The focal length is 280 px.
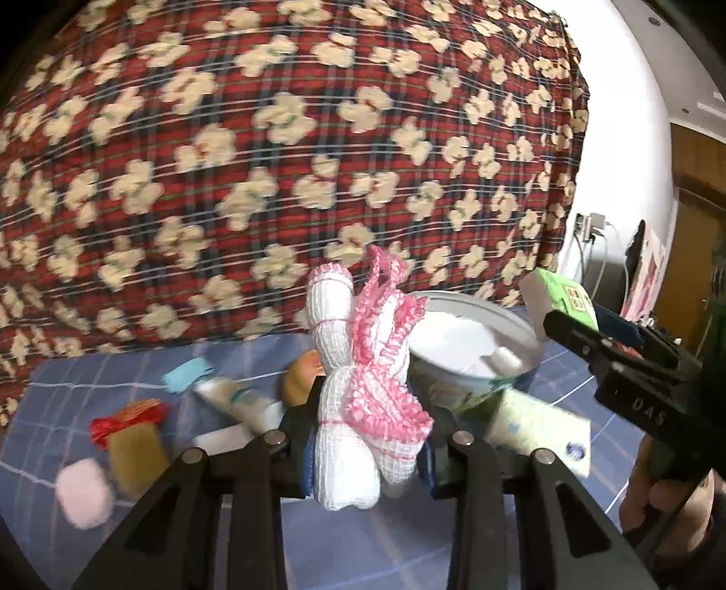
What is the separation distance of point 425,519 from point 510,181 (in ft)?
1.97

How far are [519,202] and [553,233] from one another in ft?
0.59

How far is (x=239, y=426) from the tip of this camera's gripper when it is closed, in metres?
0.19

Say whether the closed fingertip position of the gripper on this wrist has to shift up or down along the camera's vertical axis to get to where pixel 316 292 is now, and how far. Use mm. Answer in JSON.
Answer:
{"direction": "up", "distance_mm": 43}

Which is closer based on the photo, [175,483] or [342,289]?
[175,483]

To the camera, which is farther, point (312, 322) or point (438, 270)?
point (438, 270)

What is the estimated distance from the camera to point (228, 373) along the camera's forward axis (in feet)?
1.15

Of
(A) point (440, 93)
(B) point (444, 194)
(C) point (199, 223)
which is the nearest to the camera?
(C) point (199, 223)

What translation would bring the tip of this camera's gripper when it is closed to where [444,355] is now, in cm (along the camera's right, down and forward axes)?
(13.0, 3.5, 31.3)

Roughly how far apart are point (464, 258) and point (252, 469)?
0.55 metres

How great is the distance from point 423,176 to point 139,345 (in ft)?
1.77

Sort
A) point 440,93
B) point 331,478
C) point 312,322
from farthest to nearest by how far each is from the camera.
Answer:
point 440,93 → point 312,322 → point 331,478

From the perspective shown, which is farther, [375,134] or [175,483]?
[375,134]

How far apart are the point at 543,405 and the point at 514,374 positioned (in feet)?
0.36

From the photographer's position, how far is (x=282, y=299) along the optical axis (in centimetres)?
41.6

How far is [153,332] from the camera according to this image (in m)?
0.34

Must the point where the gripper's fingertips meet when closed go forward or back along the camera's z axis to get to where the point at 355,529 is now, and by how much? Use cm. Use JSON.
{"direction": "forward", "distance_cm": 6.0}

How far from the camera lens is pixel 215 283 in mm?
352

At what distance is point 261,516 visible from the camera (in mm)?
46

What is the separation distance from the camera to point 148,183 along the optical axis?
0.783ft

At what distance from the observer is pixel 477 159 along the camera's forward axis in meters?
0.44

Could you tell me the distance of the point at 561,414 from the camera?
0.831 ft

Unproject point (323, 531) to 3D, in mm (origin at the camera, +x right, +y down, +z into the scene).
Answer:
(-37, 189, 186)

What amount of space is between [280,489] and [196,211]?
345 millimetres

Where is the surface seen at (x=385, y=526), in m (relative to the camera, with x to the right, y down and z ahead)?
(0.017, 0.191, 0.196)

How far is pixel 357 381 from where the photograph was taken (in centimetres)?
9.0

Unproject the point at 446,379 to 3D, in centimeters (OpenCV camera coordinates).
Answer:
(9.6, 8.0, 31.7)
